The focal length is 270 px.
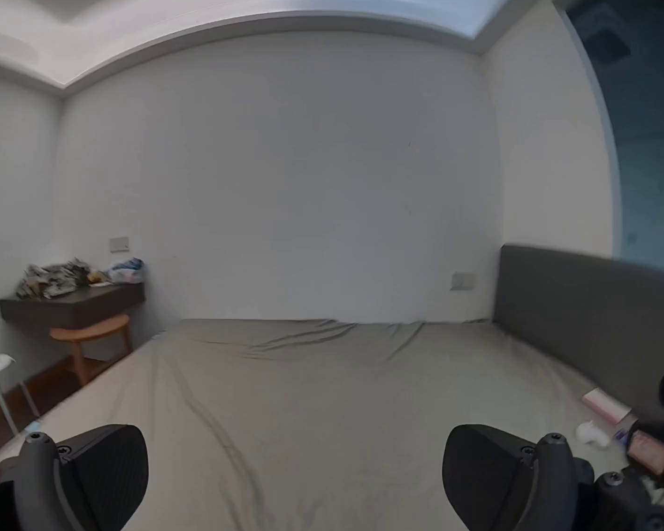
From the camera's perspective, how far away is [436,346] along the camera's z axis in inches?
46.50

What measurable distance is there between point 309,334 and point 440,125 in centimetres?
144.3

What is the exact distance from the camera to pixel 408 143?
1.44m

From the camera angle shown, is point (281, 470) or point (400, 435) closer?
point (281, 470)

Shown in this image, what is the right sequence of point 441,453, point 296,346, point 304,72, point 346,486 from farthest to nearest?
point 304,72
point 296,346
point 441,453
point 346,486

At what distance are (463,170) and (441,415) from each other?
1376 millimetres

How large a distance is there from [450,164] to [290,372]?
4.707 feet

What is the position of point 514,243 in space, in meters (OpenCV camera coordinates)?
(1.116, -0.163, 1.412)

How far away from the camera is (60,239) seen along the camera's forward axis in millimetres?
1341

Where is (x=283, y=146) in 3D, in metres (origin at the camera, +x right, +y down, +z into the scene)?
(-0.252, -0.675, 1.401)

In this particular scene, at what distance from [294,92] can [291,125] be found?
0.23 m

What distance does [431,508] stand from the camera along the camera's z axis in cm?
35.5

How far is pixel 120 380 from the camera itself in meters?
0.69

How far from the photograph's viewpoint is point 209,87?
1324mm

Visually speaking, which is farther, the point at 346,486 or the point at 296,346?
the point at 296,346

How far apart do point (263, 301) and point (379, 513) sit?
126.8cm

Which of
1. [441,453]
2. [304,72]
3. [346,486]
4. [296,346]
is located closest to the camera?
[346,486]

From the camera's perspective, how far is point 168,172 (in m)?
1.37

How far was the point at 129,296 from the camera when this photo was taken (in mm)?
1258

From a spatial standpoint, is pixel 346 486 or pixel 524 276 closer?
pixel 346 486

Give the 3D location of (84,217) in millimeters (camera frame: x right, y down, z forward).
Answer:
(-1748, -417, 1346)

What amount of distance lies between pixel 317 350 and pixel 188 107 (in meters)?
1.61

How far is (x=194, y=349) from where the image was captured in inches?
40.82
